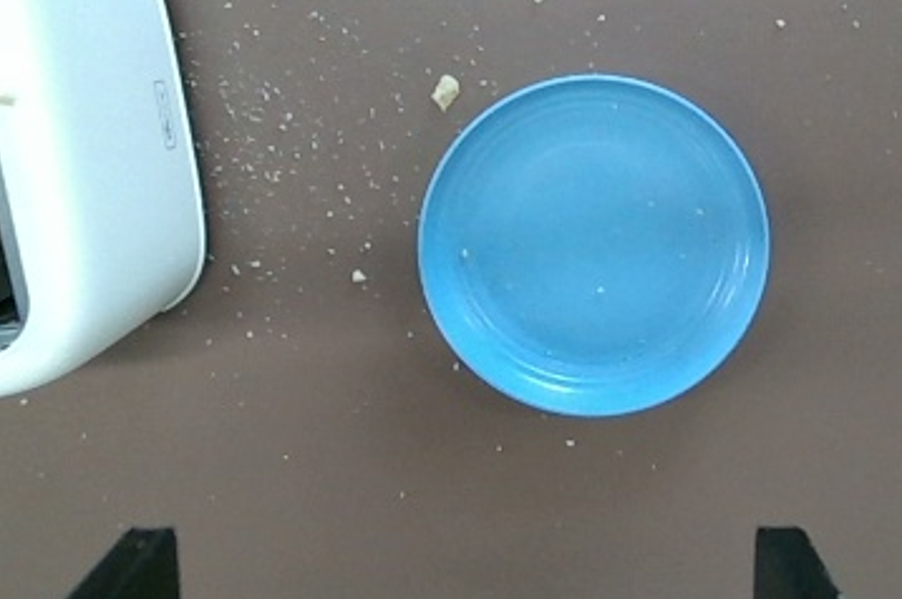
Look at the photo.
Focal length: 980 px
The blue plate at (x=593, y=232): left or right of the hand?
Right for the blue plate.

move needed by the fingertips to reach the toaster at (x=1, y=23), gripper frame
Go 21.0 cm left, 10.5 cm up and 24.7 cm forward.

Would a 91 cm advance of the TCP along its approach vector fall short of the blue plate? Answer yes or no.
no

